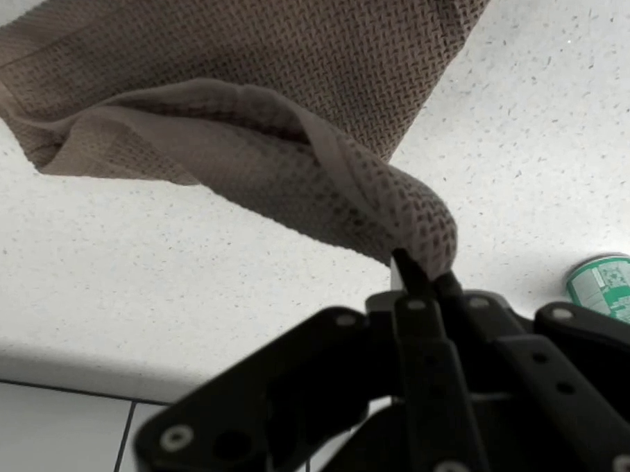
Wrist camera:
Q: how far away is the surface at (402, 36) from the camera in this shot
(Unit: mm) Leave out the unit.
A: 232
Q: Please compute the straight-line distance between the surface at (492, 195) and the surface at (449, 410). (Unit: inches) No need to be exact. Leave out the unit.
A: 11
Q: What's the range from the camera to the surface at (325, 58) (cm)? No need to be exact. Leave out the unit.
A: 24
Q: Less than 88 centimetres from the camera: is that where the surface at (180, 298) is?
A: yes
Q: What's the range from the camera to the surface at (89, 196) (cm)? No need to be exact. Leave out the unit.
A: 34
